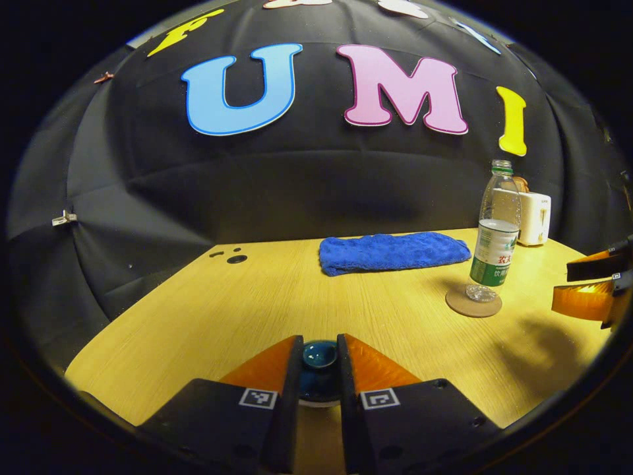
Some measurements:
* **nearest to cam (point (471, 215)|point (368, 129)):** point (368, 129)
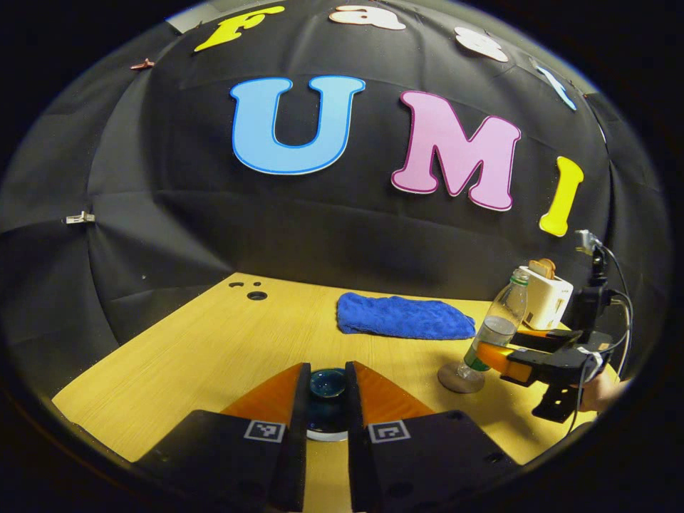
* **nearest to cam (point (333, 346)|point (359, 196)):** point (333, 346)
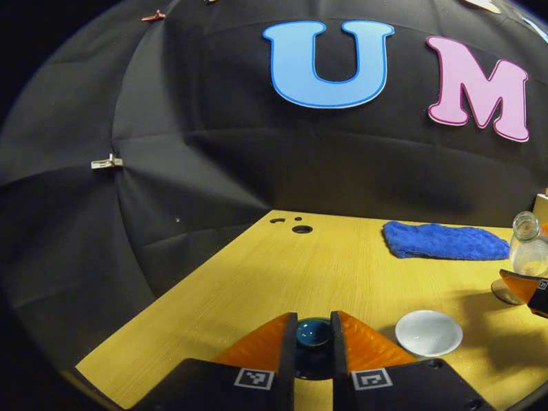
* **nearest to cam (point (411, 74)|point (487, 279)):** point (487, 279)
